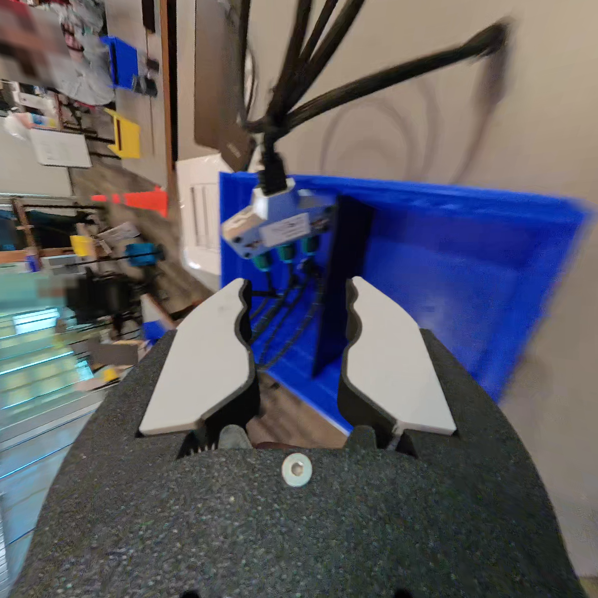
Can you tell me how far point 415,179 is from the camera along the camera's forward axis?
0.24 metres

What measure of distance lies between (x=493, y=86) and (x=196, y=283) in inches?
129.32

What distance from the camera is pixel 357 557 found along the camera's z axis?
0.04 metres

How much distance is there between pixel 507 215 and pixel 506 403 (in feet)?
0.57

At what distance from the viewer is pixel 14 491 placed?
4175 mm

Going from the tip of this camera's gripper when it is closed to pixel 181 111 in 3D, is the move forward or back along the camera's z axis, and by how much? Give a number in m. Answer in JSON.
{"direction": "forward", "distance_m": 0.326}

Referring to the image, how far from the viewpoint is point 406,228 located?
0.828ft

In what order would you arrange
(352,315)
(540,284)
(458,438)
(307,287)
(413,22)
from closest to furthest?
(458,438) < (352,315) < (540,284) < (413,22) < (307,287)

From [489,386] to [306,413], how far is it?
2.24 m

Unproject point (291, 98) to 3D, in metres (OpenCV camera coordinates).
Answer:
(-0.004, -0.109, 0.136)

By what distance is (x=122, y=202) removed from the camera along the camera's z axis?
9.517 feet

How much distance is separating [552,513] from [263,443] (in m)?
1.08

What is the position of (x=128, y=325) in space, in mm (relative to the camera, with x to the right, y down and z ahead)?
(-3102, 489, 4555)

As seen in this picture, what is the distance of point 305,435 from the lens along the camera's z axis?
2.31m

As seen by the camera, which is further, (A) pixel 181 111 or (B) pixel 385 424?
(A) pixel 181 111

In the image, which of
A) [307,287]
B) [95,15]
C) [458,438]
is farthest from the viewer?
[95,15]

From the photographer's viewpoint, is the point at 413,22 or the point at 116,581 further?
the point at 413,22

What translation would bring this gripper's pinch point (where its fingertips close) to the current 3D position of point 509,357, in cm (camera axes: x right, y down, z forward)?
(15.2, 5.2, 3.7)

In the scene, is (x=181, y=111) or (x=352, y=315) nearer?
(x=352, y=315)

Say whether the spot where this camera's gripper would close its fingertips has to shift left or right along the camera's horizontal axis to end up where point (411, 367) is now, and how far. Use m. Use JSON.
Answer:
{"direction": "right", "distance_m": 0.035}

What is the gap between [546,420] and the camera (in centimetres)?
21.4

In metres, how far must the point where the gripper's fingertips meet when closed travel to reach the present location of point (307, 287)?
0.20

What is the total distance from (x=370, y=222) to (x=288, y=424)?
253.7cm

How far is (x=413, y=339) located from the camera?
87 mm

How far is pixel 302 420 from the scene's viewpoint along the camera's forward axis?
2274 mm

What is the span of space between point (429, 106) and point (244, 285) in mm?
236

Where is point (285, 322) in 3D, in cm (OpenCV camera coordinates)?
(-2.0, 3.3, 35.5)
